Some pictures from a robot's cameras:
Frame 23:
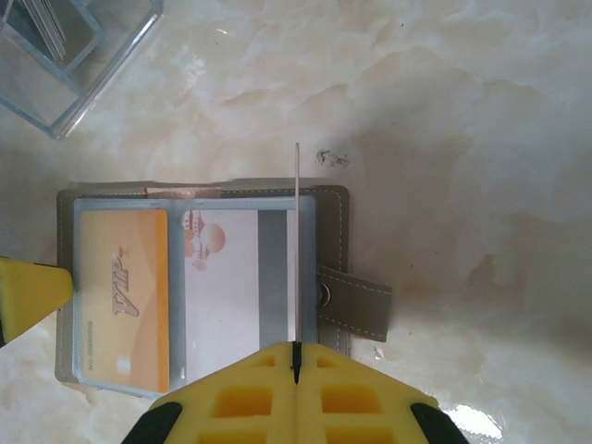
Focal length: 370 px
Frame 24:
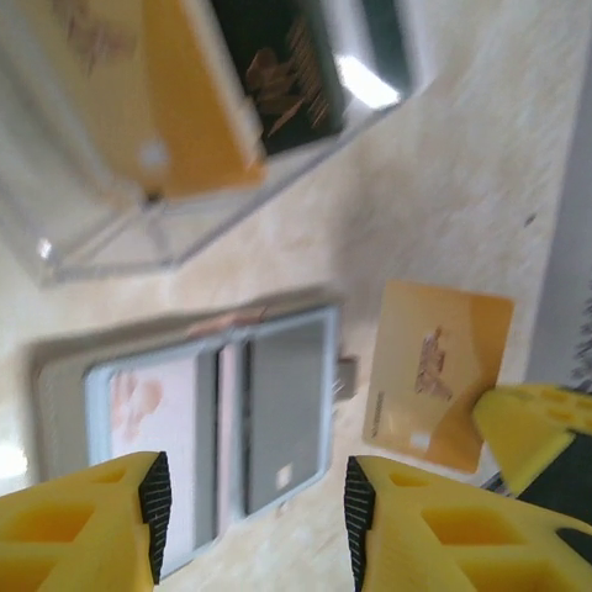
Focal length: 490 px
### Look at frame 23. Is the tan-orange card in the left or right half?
left

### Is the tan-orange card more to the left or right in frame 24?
right

